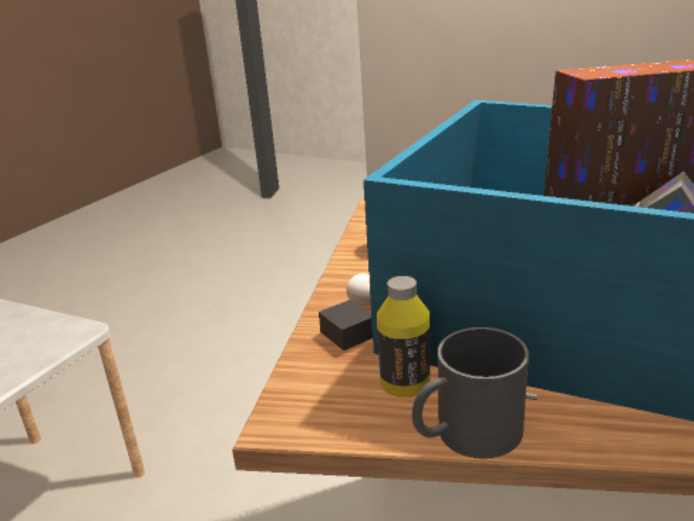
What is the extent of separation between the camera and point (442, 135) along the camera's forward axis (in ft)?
2.805

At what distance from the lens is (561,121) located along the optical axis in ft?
2.384

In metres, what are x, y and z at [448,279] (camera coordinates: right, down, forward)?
(0.110, 0.021, 0.695)

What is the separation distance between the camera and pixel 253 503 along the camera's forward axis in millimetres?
1711

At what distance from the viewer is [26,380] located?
4.845 feet

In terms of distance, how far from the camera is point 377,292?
0.747 metres

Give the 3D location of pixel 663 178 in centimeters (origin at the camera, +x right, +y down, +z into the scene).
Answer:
(39.2, -10.2, 76.6)

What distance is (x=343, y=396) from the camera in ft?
2.361

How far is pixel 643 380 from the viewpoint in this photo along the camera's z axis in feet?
2.088

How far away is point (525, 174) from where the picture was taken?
1003mm

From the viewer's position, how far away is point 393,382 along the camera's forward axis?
704 millimetres

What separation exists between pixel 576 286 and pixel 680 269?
0.099 m

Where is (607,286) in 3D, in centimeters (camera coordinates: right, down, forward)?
(25.5, 2.6, 61.3)
